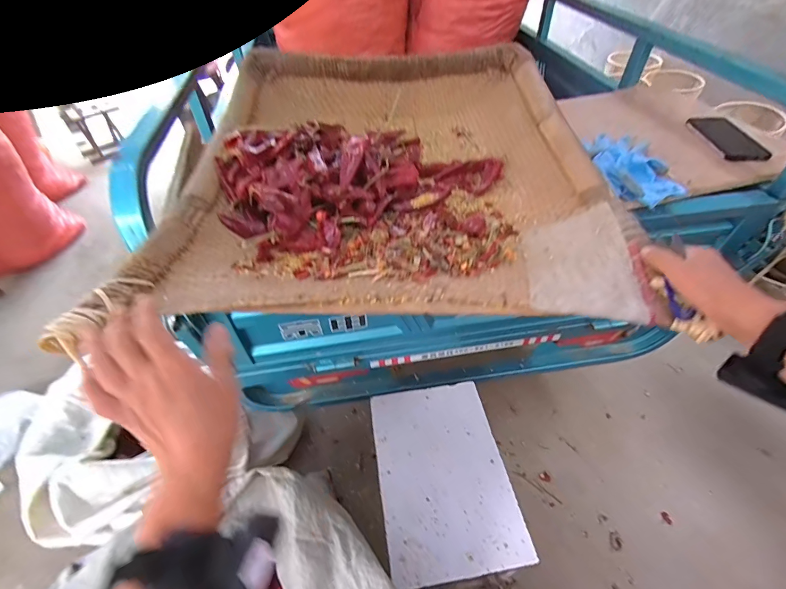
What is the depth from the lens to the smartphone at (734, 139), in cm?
76.9
